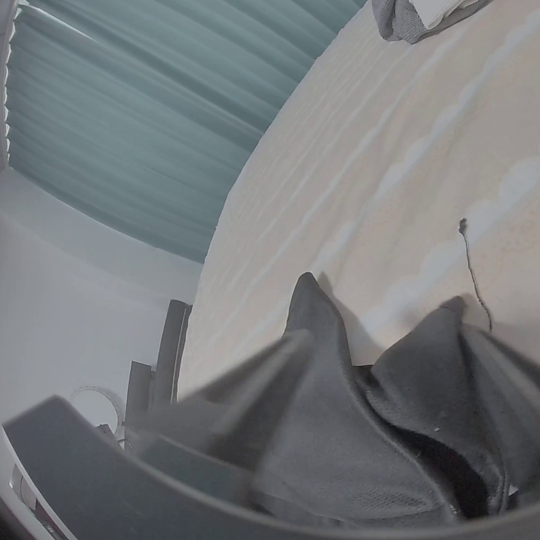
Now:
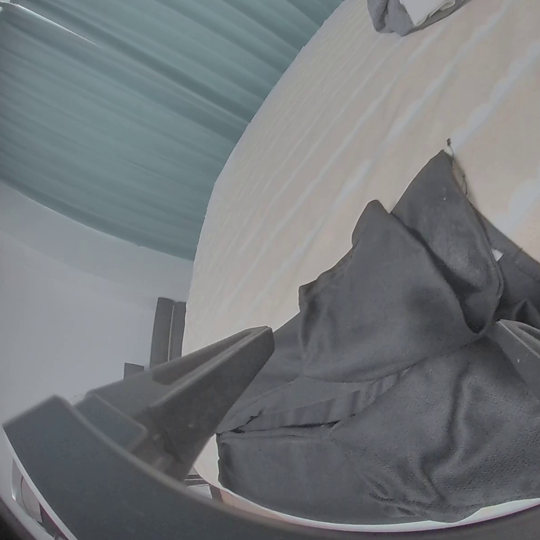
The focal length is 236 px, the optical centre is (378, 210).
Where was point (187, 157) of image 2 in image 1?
[202, 165]
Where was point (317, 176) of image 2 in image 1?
[299, 223]
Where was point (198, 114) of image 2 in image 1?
[213, 123]
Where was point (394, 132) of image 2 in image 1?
[386, 185]
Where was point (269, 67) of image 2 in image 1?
[285, 77]
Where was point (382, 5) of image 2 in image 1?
[389, 6]
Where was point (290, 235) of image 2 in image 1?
[267, 291]
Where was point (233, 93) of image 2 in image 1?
[249, 102]
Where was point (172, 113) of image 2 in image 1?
[187, 120]
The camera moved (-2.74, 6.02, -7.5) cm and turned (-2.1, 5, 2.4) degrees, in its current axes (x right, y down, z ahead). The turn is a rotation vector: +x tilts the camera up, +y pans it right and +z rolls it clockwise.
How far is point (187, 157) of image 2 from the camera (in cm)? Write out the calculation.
In image 1: (202, 165)
Lens distortion: too large to triangulate
Depth ≈ 140.7 cm
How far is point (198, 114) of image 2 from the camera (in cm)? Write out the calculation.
In image 1: (213, 123)
Lens distortion: too large to triangulate
Depth ≈ 125.2 cm
